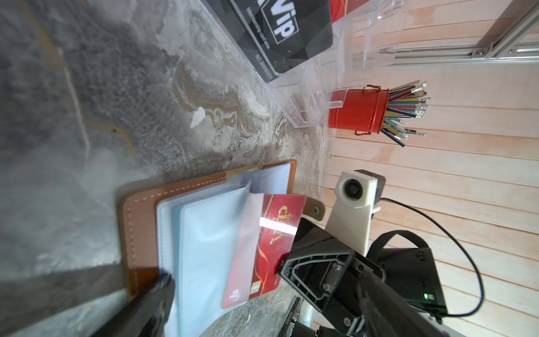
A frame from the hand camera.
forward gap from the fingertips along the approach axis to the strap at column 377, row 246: 13 cm.
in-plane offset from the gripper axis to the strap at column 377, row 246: Right: 16 cm, down: 11 cm.
